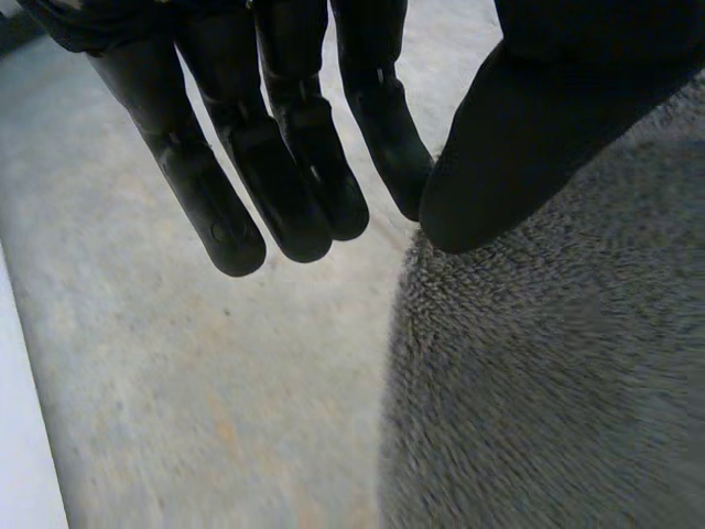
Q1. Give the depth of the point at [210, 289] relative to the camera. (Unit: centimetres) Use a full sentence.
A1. Relative to the camera, the point at [210, 289] sits at a depth of 68.0 cm.

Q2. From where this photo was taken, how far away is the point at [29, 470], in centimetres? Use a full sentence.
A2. Seen from the camera, the point at [29, 470] lies at a depth of 58.1 cm.

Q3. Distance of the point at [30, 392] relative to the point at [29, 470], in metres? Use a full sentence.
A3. The Euclidean distance from the point at [29, 470] to the point at [30, 392] measures 0.122 m.

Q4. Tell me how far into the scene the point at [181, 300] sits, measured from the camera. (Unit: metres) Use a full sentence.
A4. The camera sees the point at [181, 300] at a depth of 0.681 m.

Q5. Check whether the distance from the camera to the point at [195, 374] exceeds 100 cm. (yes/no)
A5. no

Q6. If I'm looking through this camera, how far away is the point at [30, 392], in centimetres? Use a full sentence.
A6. The depth of the point at [30, 392] is 65.2 cm.

